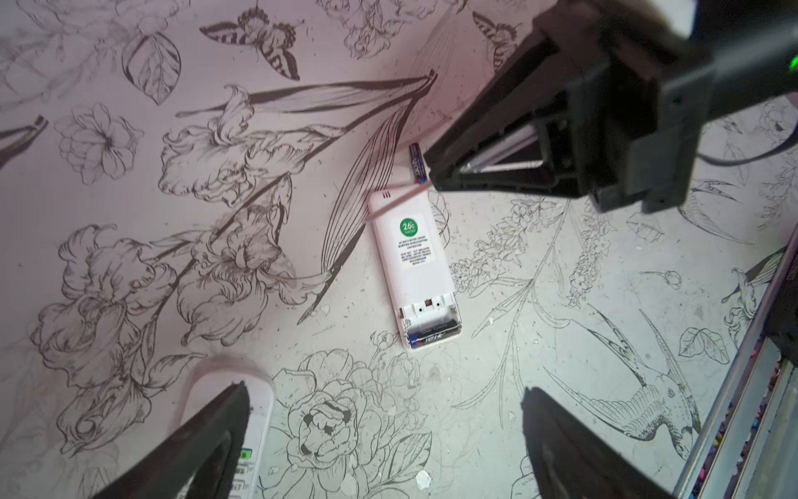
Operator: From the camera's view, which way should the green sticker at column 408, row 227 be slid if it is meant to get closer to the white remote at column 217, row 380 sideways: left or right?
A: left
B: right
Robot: A
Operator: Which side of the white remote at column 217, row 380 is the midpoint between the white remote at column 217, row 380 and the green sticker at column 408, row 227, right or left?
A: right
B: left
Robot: A
